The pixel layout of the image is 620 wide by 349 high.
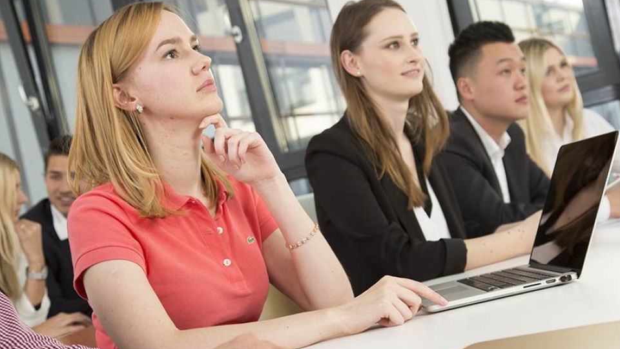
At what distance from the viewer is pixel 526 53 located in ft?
12.7

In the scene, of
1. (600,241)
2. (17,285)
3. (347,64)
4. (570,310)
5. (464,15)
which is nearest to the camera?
(570,310)

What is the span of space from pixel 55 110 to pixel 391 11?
340 centimetres

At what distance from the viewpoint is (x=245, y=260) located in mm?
1686

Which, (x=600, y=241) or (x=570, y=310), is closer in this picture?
(x=570, y=310)

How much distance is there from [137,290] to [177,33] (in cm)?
63

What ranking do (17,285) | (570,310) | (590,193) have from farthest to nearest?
1. (17,285)
2. (590,193)
3. (570,310)

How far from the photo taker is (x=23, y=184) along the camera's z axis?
5.60 m

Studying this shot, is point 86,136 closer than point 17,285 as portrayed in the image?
Yes

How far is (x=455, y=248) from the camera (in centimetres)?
195

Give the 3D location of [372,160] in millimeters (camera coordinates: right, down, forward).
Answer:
(188, -41, 2304)

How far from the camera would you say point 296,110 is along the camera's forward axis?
453cm

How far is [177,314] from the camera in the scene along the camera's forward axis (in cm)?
155

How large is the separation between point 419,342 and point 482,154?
2.07m

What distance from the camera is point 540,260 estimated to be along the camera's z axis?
164 centimetres

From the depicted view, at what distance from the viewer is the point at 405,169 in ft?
7.76

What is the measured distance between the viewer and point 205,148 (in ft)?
5.73

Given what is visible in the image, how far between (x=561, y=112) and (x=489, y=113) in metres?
0.59

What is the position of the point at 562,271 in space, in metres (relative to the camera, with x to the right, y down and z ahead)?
(0.47, 0.18, 1.44)

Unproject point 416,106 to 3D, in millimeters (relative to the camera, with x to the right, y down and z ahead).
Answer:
(377, -238, 2728)

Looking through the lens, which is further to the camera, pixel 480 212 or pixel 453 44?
pixel 453 44

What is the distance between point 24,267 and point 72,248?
247 cm

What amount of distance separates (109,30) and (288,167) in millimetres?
2798
